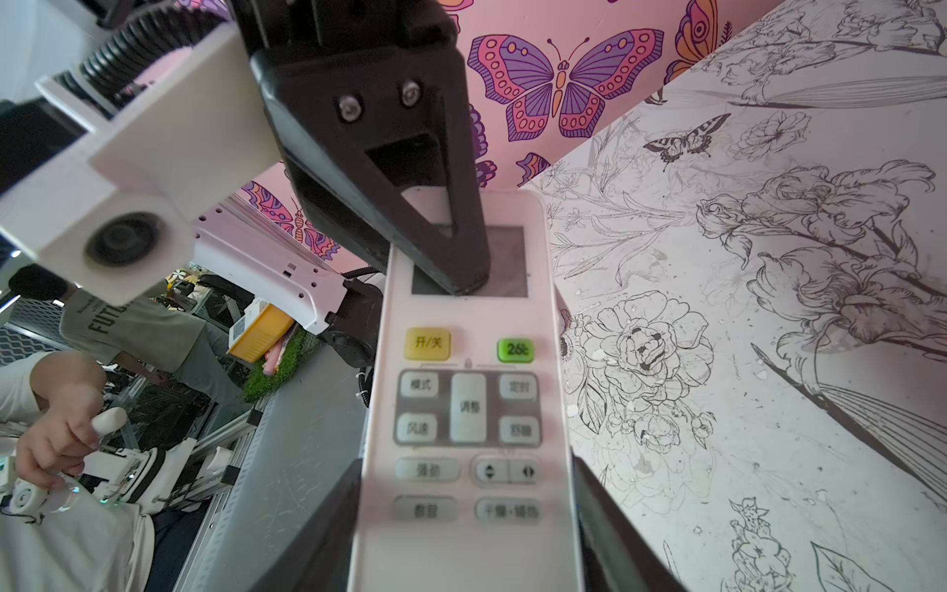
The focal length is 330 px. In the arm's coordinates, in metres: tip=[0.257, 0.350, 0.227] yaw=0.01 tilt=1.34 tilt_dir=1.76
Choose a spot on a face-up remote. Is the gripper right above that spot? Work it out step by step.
Face-up remote: pixel (465, 504)
Spot straight below the gripper: (461, 478)
Offset right in the image ≈ 0.006 m
Offset up in the image ≈ -0.009 m
Image right, in the arm's axes = (cos(yaw), sin(yaw)) = (cos(0.01), sin(0.01)) = (1.000, 0.010)
Image up, in the arm's axes = (-sin(yaw), cos(yaw)) = (-0.010, 1.000)
Move = offset right × image right + offset up × image up = 0.006 × (1.000, 0.010) + (-0.009) × (-0.010, 1.000) = (0.006, -0.009) m
Goal = tip + move = (0.257, 0.350) + (0.006, -0.009) = (0.263, 0.341) m
Distance to move = √(0.006² + (-0.009)²) = 0.011 m
Lined up (within 0.02 m)? 0.011 < 0.02, so yes
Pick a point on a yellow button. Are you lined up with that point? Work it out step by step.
Yellow button: pixel (425, 340)
Spot straight below the gripper: (461, 478)
Offset right in the image ≈ 0.004 m
Offset up in the image ≈ 0.028 m
Image right, in the arm's axes = (cos(yaw), sin(yaw)) = (cos(0.01), sin(0.01)) = (1.000, 0.010)
Image up, in the arm's axes = (-sin(yaw), cos(yaw)) = (-0.010, 1.000)
Move = offset right × image right + offset up × image up = 0.004 × (1.000, 0.010) + 0.028 × (-0.010, 1.000) = (0.004, 0.028) m
Goal = tip + move = (0.257, 0.350) + (0.004, 0.028) = (0.261, 0.378) m
Distance to move = √(0.004² + 0.028²) = 0.028 m
Lined up (within 0.02 m)? 0.028 ≥ 0.02, so no
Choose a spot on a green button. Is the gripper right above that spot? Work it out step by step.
Green button: pixel (514, 350)
Spot straight below the gripper: (461, 478)
Offset right in the image ≈ 0.025 m
Offset up in the image ≈ 0.027 m
Image right, in the arm's axes = (cos(yaw), sin(yaw)) = (cos(0.01), sin(0.01)) = (1.000, 0.010)
Image up, in the arm's axes = (-sin(yaw), cos(yaw)) = (-0.010, 1.000)
Move = offset right × image right + offset up × image up = 0.025 × (1.000, 0.010) + 0.027 × (-0.010, 1.000) = (0.025, 0.027) m
Goal = tip + move = (0.257, 0.350) + (0.025, 0.027) = (0.282, 0.377) m
Distance to move = √(0.025² + 0.027²) = 0.037 m
Lined up (within 0.02 m)? 0.037 ≥ 0.02, so no
